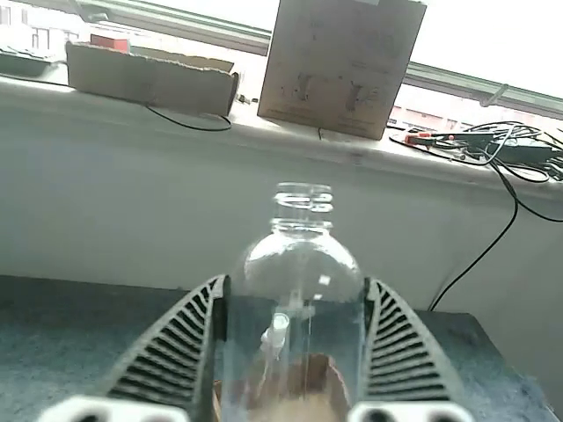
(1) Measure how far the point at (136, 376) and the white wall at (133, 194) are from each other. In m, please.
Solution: 0.471 m
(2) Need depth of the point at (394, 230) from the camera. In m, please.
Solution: 0.606 m
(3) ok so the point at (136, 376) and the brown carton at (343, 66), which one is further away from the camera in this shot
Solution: the brown carton at (343, 66)
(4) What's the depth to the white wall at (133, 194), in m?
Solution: 0.518 m
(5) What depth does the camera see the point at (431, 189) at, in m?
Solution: 0.579 m
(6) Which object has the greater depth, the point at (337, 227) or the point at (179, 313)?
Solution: the point at (337, 227)
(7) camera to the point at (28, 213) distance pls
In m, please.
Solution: 0.508 m
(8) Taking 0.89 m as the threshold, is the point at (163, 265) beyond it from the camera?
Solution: no
